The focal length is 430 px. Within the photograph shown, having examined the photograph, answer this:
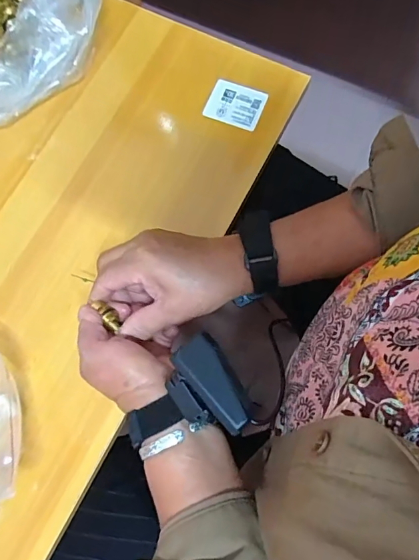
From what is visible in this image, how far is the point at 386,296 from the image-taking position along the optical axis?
218mm

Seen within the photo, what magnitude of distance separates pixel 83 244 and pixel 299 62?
94.1 centimetres

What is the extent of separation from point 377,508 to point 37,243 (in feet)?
1.28

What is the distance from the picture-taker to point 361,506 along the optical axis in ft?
0.56

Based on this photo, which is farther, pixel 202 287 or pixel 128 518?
pixel 128 518

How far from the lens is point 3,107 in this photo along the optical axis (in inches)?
18.18

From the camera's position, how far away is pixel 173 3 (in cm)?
106.5

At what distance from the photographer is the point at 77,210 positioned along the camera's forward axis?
0.45 m

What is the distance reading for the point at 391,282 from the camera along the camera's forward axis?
0.22 metres

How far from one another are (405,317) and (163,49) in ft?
1.39

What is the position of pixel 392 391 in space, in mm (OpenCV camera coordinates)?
(85, 52, 190)

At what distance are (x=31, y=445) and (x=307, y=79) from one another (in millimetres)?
470

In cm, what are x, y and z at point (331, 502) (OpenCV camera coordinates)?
(5.5, 10.0, 18.3)

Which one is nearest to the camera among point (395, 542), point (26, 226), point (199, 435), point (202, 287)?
point (395, 542)

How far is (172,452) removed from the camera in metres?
0.29

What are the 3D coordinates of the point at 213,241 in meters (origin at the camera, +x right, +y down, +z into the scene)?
(0.004, -0.030, 0.365)

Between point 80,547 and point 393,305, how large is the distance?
1.256 ft

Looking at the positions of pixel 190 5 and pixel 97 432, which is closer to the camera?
pixel 97 432

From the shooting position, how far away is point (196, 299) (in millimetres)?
341

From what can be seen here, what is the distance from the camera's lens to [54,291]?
430mm

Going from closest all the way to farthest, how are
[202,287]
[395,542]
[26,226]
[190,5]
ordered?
1. [395,542]
2. [202,287]
3. [26,226]
4. [190,5]

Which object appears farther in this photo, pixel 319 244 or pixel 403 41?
pixel 403 41

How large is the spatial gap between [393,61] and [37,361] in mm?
1216
